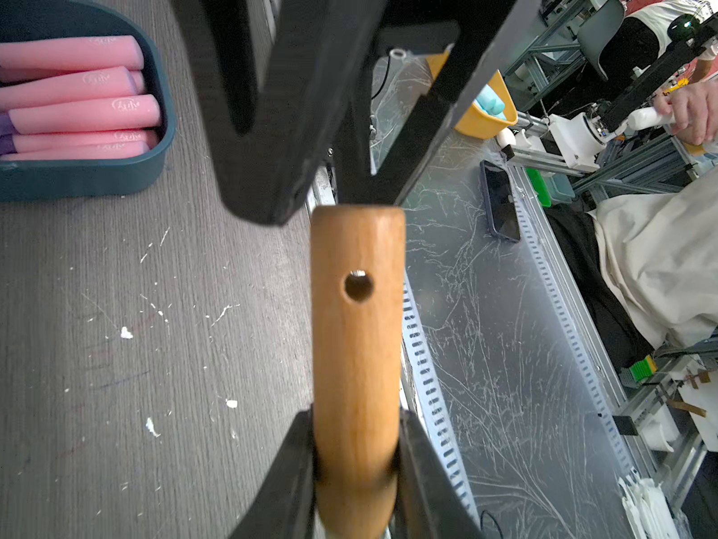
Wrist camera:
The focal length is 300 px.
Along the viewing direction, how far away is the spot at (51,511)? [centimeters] Roughly 19.9 cm from the viewpoint.
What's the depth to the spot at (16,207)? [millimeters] 236 mm or so.
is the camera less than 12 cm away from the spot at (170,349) no
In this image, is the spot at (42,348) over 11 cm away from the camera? yes
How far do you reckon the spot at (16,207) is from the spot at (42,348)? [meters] Around 0.113 m, point to point.
